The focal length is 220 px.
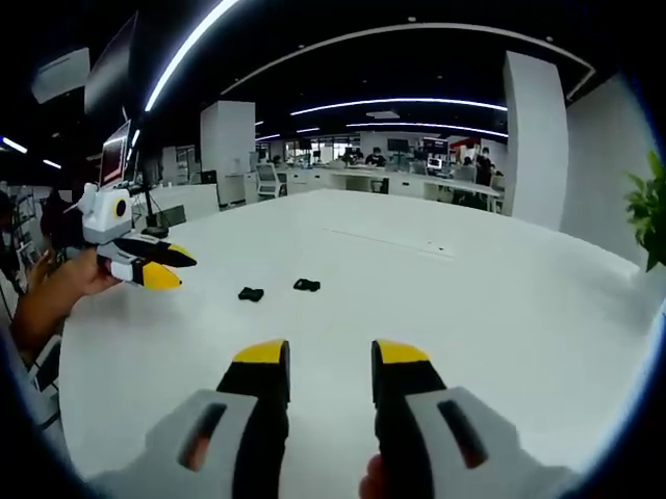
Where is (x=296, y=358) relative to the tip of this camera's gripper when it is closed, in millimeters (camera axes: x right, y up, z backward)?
(-43, -39, -47)

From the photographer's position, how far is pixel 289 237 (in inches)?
17.88

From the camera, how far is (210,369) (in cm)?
15.2

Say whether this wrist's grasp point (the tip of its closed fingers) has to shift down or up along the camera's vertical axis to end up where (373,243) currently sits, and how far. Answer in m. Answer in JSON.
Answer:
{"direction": "up", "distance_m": 0.067}

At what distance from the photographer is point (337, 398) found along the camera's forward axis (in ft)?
0.451

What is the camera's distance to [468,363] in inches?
6.00

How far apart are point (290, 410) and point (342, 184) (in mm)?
2865

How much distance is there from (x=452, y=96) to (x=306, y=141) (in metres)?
3.367

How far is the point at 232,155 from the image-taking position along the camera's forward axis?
13.430ft

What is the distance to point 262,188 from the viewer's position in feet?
11.035

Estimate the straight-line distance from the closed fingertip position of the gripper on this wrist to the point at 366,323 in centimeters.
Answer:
9.4

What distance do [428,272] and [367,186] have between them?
2.949m

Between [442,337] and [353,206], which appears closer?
[442,337]

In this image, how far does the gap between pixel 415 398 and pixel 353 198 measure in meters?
0.851

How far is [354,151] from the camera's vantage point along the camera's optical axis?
4.691 metres

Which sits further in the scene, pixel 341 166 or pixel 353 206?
pixel 341 166

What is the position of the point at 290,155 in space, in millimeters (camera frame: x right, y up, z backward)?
(-998, 2299, -4944)

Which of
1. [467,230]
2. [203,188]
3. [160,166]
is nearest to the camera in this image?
[467,230]

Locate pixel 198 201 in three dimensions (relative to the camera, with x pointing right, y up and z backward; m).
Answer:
(-1.317, 0.483, -1.850)

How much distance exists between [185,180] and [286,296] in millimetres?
5959

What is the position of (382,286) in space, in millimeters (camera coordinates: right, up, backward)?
(66, -48, -281)

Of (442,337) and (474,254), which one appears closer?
(442,337)

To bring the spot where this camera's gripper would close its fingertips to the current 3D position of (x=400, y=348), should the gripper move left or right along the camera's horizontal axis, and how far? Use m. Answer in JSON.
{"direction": "right", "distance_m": 0.022}

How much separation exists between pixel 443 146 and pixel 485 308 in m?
4.225

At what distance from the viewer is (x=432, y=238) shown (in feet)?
1.454

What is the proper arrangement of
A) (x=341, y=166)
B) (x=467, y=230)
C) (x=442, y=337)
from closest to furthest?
(x=442, y=337) < (x=467, y=230) < (x=341, y=166)

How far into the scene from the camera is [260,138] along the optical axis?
496.7cm
